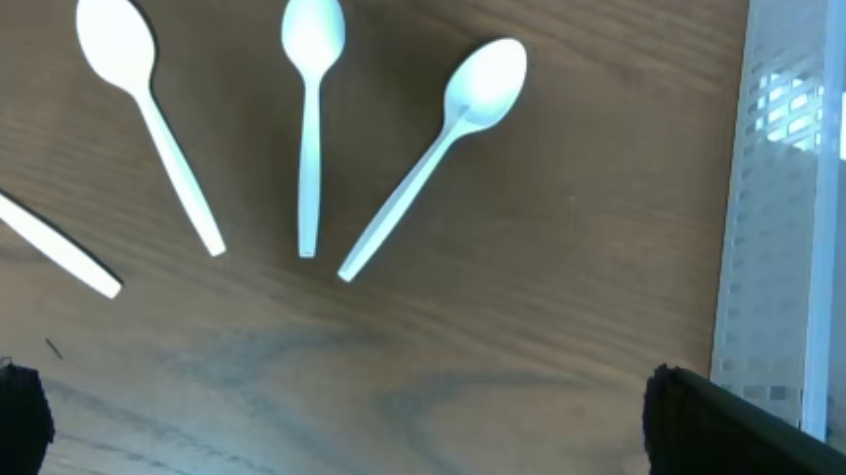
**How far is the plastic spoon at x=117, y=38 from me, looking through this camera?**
14.1 inches

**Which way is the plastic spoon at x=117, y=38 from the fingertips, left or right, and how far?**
left: 4.9 inches

